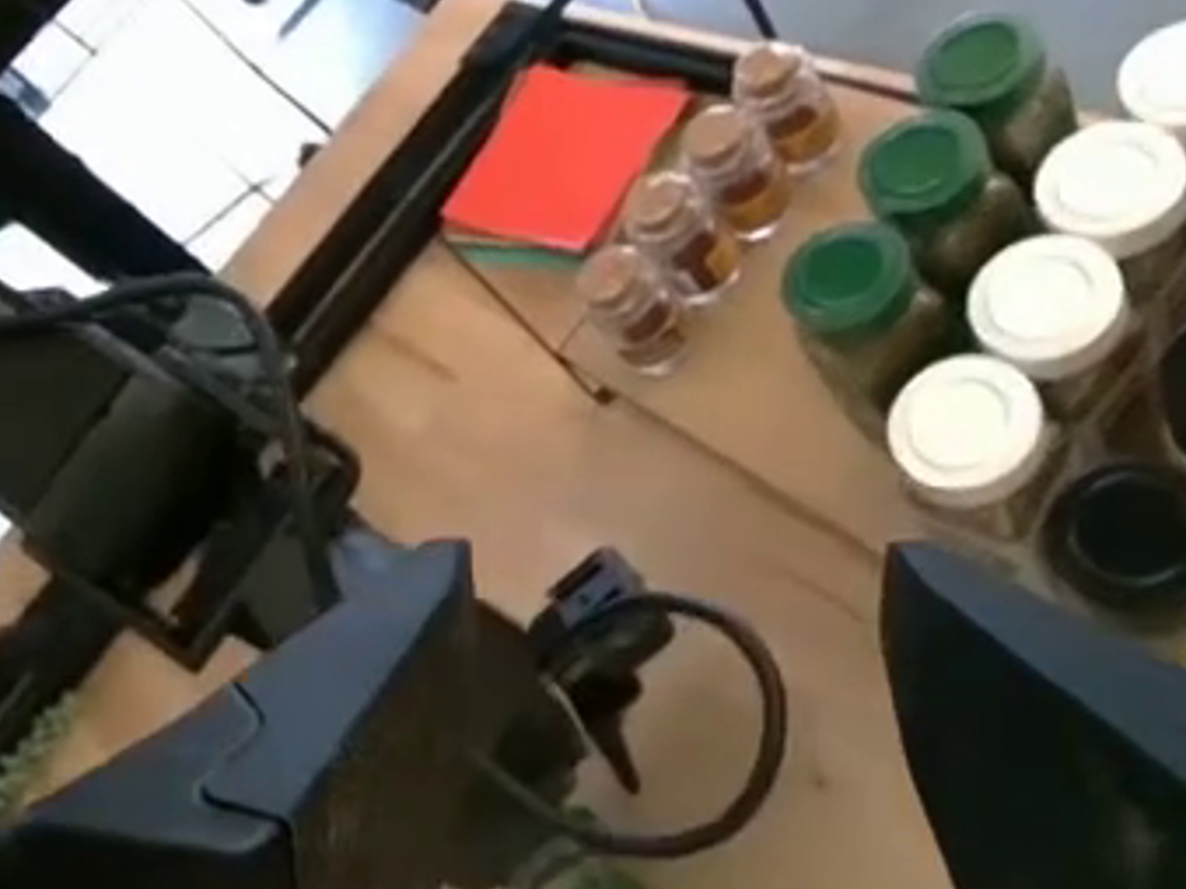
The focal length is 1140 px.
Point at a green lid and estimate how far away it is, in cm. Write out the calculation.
Location: (848, 278)
Edge pixels: (785, 280), (914, 280)
Size in pixels = 914 - 785 = 129 px
Actual size ≈ 4.3 cm
Depth = focal length · actual size / size in pixels = 1140 · 4.3 / 129 = 38.0 cm
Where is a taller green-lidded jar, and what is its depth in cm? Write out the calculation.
Location: (932, 190)
Edge pixels: (900, 230), (988, 161)
Size in pixels = √((988 - 900)² + (230 - 161)²) = 112 px
Actual size ≈ 3.6 cm
Depth = focal length · actual size / size in pixels = 1140 · 3.6 / 112 = 36.6 cm
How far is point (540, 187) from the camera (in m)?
0.706
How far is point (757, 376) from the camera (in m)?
0.516
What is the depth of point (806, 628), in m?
0.491
